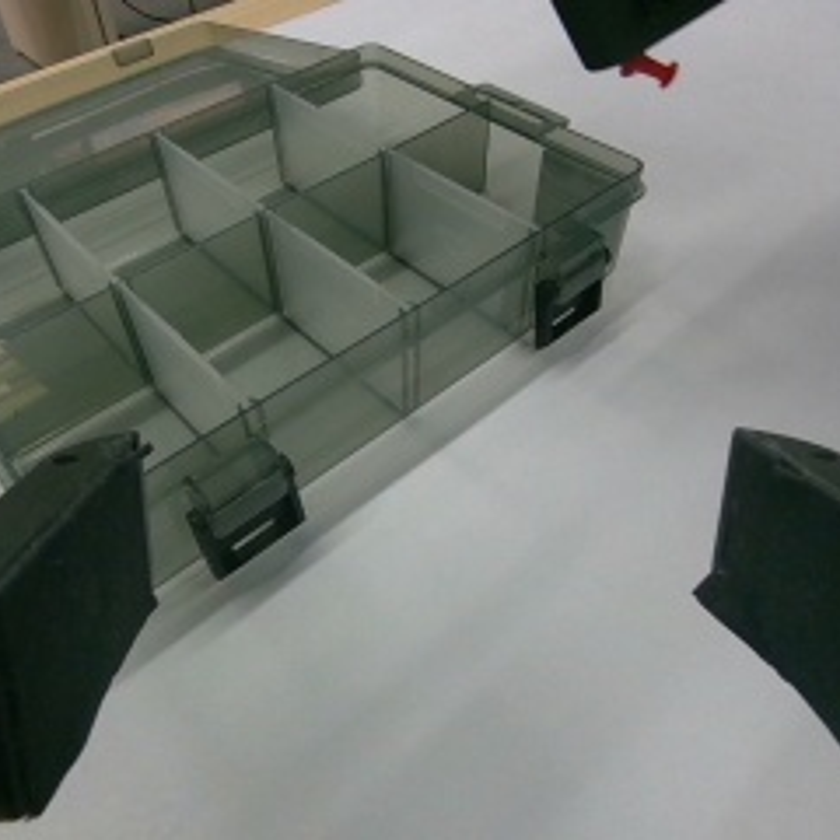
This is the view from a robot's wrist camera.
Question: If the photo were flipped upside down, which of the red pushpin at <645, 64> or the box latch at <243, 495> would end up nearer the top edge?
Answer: The box latch

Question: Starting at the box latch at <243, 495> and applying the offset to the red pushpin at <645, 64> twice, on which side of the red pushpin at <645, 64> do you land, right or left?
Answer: Right

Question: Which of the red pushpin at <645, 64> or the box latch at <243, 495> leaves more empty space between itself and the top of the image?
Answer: The box latch

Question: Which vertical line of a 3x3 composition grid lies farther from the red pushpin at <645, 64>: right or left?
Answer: Left

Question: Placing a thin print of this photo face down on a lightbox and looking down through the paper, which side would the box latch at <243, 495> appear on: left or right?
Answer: Right

